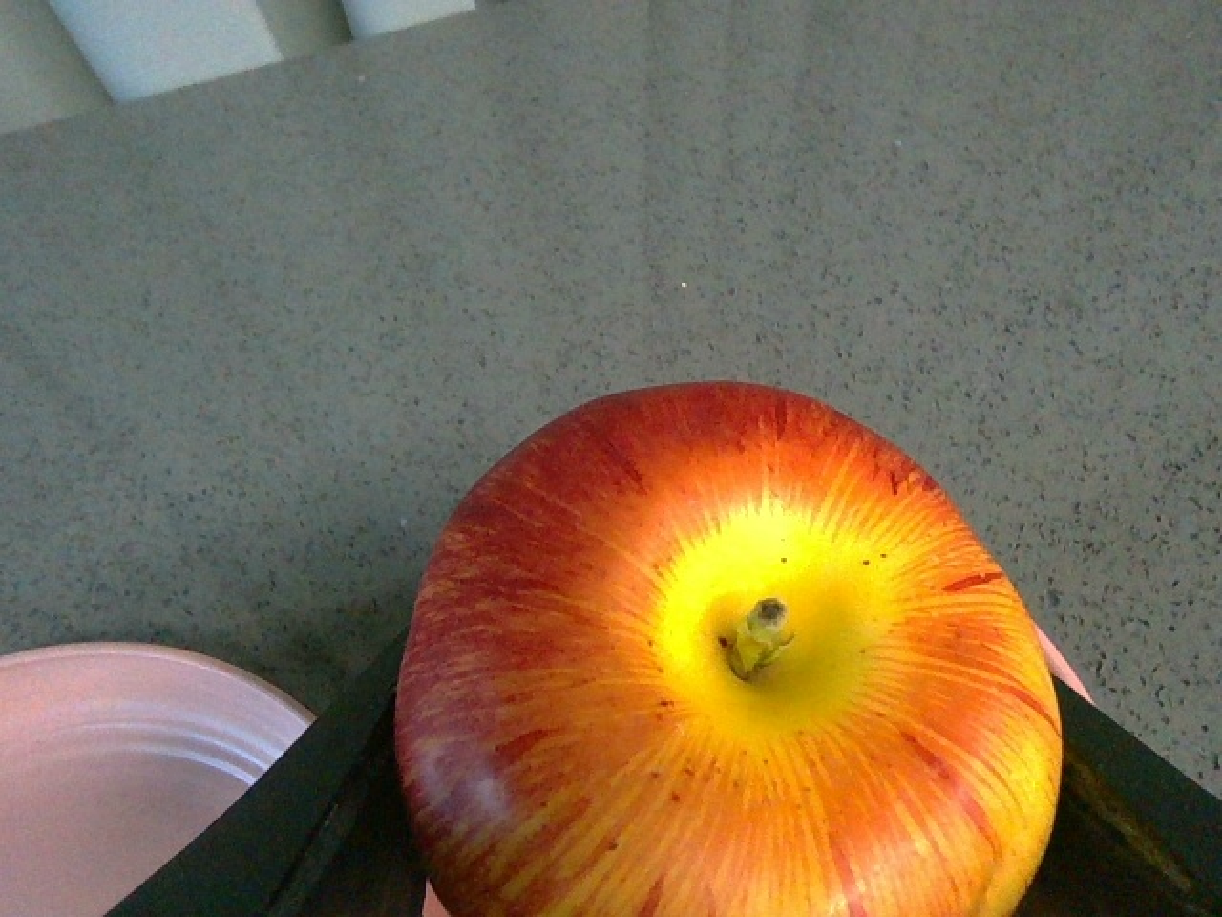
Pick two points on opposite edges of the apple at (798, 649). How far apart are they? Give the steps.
Actual size: about 6.0 cm
Edge pixels: (405, 649), (1039, 649)
Size in the image = 1039 - 405 = 634 px
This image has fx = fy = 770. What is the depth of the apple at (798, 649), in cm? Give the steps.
Depth = focal length * actual size / size in the image = 770 * 6.0 / 634 = 7.3 cm
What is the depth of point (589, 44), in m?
0.409
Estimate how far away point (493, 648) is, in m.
0.067
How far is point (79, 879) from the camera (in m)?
0.181
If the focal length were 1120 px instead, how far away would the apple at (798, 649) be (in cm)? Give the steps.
Depth = focal length * actual size / size in the image = 1120 * 6.0 / 634 = 10.6 cm
